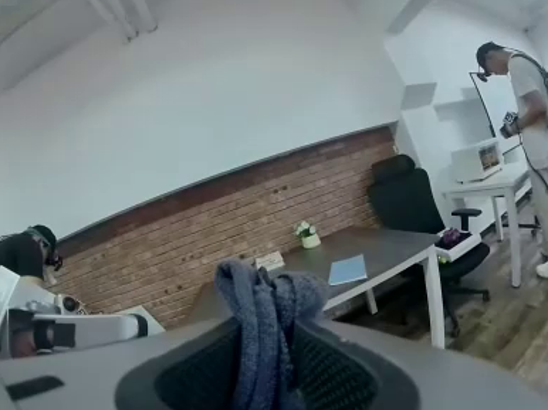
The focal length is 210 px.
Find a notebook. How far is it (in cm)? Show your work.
Position in the image: (348, 271)
Endpoints: (329, 274), (365, 266)
Span in pixels = sqrt((365 - 329)^2 + (274 - 266)^2) = 37 px
Actual span: about 15.0 cm
Depth = focal length * actual span / span in pixels = 210 * 15.0 / 37 = 85.1 cm
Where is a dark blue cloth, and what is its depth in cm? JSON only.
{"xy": [263, 345], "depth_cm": 9.5}
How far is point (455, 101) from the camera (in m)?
1.551
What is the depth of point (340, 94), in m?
1.438
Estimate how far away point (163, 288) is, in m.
1.426
